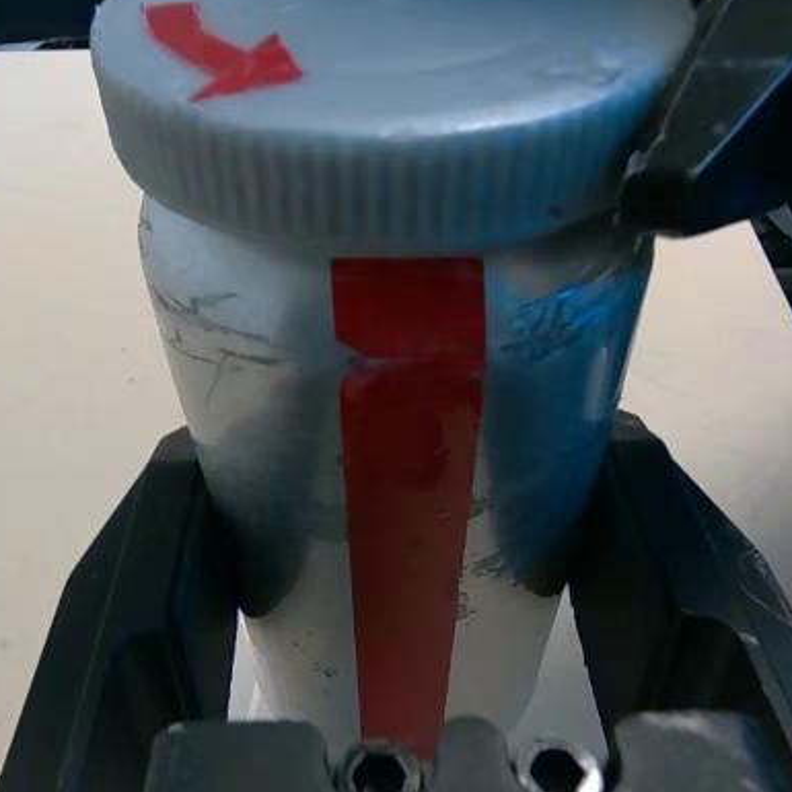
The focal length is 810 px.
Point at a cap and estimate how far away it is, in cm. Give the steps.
Location: (361, 79)
Edges: (97, 80), (665, 80)
Apparent size = 665 − 97 = 568 px
True size ≈ 4.4 cm
Depth = focal length × true size / apparent size = 810 × 4.4 / 568 = 6.3 cm
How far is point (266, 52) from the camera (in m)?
0.064
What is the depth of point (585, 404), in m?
0.080
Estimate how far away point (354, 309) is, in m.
0.067
